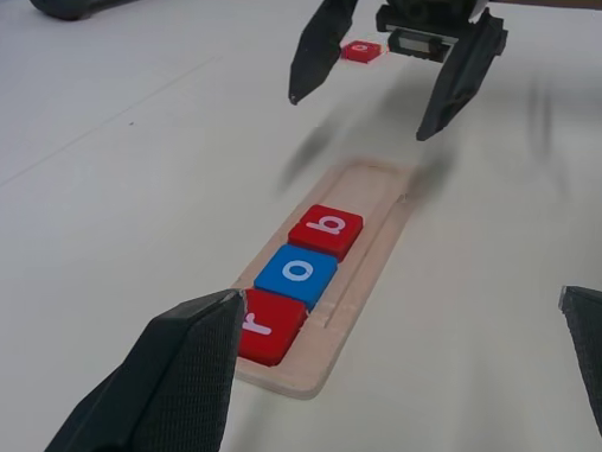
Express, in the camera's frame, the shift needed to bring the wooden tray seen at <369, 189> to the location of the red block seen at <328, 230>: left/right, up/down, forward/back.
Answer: 0.8in to the left / 1.1in down / 1.6in back.
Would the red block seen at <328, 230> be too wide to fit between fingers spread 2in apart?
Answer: No.
